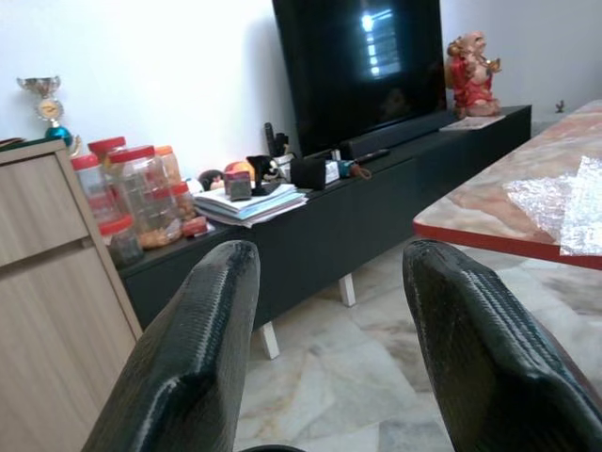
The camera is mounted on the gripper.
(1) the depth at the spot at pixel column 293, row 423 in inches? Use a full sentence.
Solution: Measured from the camera, the spot at pixel column 293, row 423 is 42 inches away.
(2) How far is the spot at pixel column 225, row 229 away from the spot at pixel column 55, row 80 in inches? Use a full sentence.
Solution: The spot at pixel column 225, row 229 and the spot at pixel column 55, row 80 are 25 inches apart.
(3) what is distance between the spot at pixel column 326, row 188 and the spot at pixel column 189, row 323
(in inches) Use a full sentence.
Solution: Between the spot at pixel column 326, row 188 and the spot at pixel column 189, row 323, the distance is 47 inches.
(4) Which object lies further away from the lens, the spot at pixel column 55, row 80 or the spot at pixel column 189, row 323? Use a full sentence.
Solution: Of the spot at pixel column 55, row 80 and the spot at pixel column 189, row 323, the more remote from the camera is the spot at pixel column 55, row 80.
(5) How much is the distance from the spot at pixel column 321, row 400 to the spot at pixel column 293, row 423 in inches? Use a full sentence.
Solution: The 3D distance between the spot at pixel column 321, row 400 and the spot at pixel column 293, row 423 comes to 4 inches.
